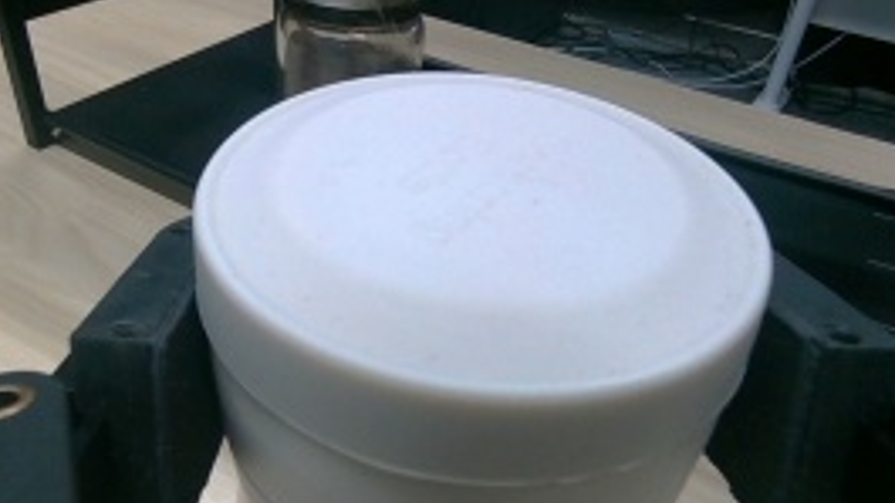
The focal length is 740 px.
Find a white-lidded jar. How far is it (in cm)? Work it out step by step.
Pixel: (488, 258)
Opposite edges: (214, 344), (751, 344)
Size in the image = 751 - 214 = 537 px
Actual size ~ 4.5 cm
Distance = focal length * actual size / size in the image = 740 * 4.5 / 537 = 6.2 cm
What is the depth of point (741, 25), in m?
2.40
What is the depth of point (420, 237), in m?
0.07
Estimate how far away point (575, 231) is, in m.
0.07
